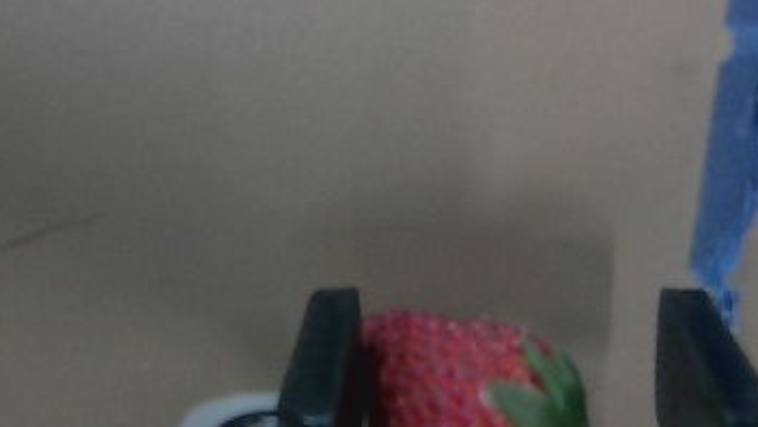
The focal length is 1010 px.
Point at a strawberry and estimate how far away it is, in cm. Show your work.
Position in the image: (479, 415)
Edge pixels: (371, 425), (586, 425)
Size in pixels = 586 − 371 = 215 px
Physical size ≈ 3.0 cm
Distance from the camera = focal length × physical size / size in pixels = 1010 × 3.0 / 215 = 14.1 cm
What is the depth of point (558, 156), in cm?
15.5
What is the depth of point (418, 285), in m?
0.159
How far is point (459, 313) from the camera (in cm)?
16.1
